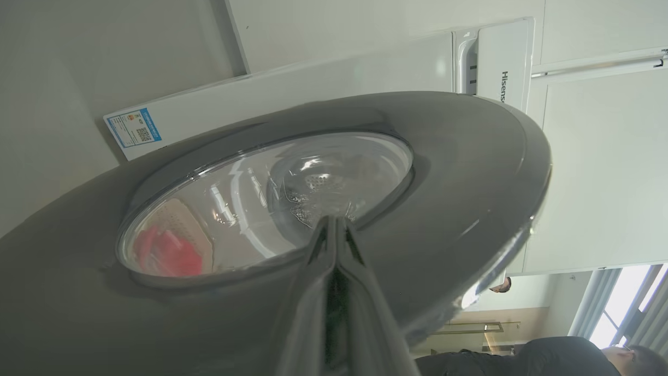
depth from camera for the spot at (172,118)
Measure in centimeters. Its depth is about 44.8 centimetres.
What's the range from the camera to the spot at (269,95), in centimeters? Close to 43.7 centimetres.
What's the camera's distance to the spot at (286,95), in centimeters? It's 43.8 centimetres away.
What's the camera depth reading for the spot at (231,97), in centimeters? Roughly 43.6 centimetres.
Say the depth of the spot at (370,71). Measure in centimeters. The depth is 42.4 centimetres.
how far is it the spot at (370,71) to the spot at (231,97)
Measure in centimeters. 22.5 centimetres
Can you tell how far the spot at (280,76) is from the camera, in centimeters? The depth is 42.8 centimetres.
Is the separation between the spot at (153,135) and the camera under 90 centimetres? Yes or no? Yes.
